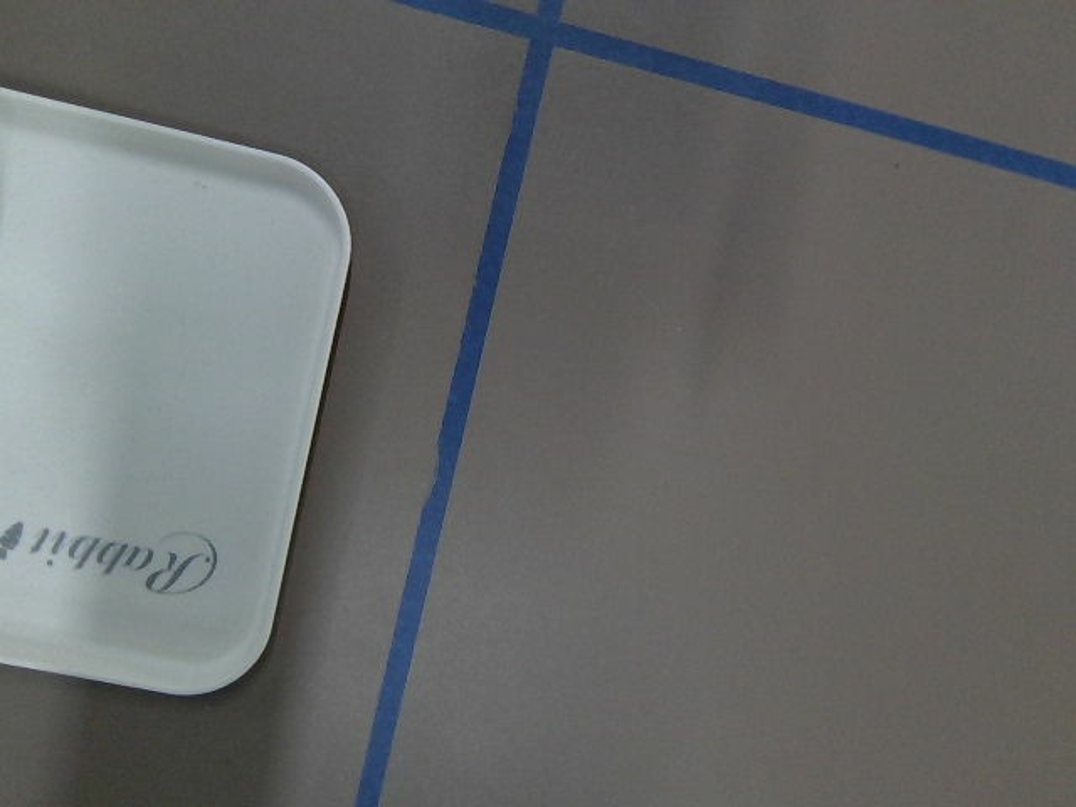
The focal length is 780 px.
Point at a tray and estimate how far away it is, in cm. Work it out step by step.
Pixel: (174, 261)
Edge pixels: (174, 131), (174, 691)
Apparent size = 691 - 131 = 560 px
Physical size: about 23.2 cm
Depth = focal length * physical size / apparent size = 780 * 23.2 / 560 = 32.3 cm
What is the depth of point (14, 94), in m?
0.304
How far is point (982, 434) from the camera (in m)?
0.357
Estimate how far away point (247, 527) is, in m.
0.327
